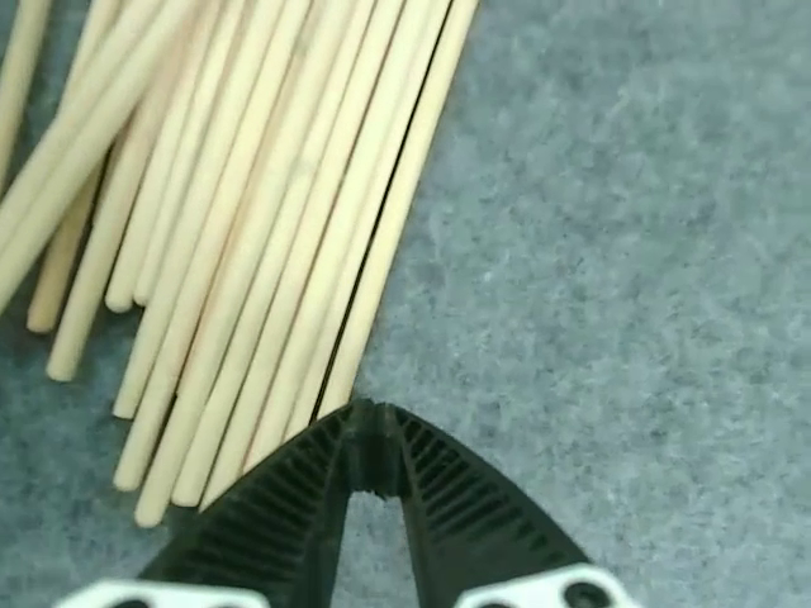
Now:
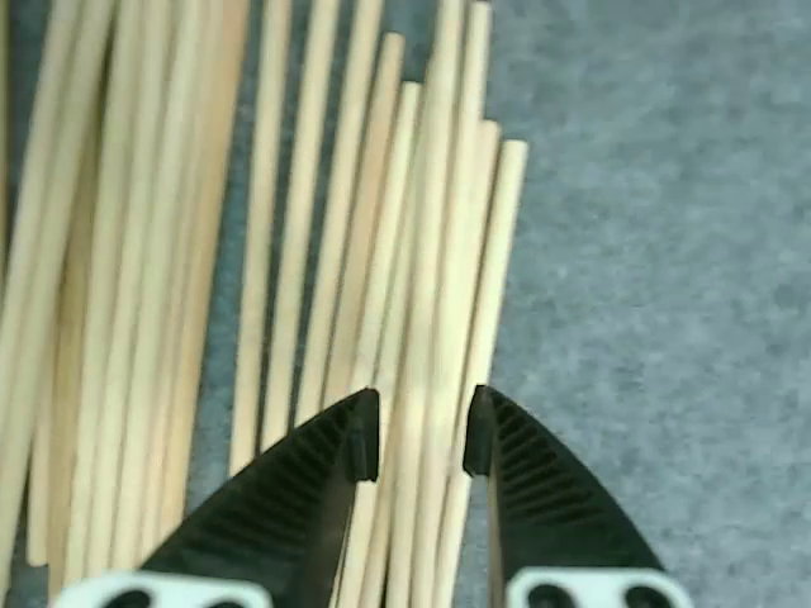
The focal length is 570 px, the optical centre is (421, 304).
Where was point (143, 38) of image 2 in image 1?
out of view
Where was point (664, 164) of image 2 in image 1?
out of view
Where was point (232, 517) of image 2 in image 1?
on the gripper
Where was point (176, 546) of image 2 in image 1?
on the gripper
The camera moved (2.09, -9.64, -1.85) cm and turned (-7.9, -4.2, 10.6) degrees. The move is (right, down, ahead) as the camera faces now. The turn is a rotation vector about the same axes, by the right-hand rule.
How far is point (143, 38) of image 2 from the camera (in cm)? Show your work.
Match in image 1: out of view, so can't triangulate
Depth by eye ≈ 13.9 cm
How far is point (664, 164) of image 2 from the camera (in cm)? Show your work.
Match in image 1: out of view, so can't triangulate
Depth by eye ≈ 14.8 cm
